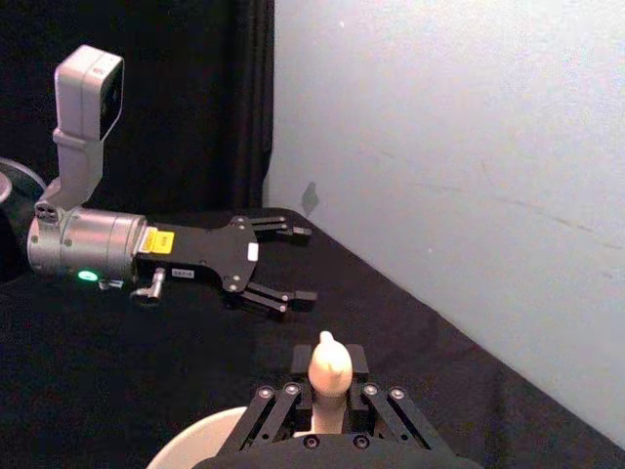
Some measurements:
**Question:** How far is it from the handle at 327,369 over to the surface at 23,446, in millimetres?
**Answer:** about 279 millimetres

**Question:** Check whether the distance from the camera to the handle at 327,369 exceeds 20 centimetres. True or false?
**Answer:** false

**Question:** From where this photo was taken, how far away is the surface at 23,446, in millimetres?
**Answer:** about 278 millimetres

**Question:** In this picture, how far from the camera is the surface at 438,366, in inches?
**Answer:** about 16.3 inches

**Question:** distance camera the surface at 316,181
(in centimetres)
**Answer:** about 77.0 centimetres

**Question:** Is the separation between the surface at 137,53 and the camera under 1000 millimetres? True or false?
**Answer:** true

